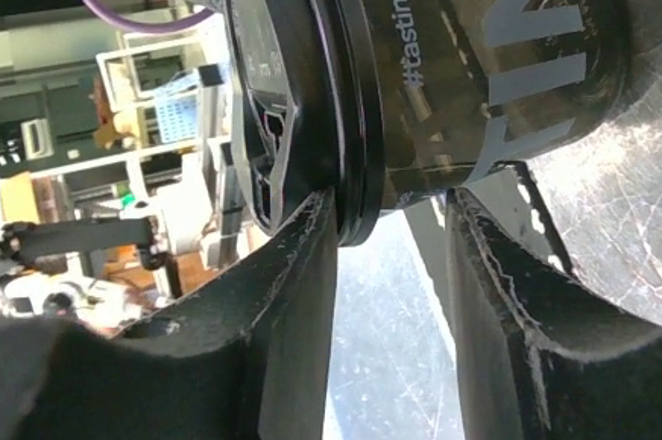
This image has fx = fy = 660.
To line up with the black lid at 283,113, the gripper must shift left.
The remaining forward travel before the fingers are even with the black lid at 283,113 is 9mm.
The side offset from the fingertips to the cup works out to 9mm to the right.
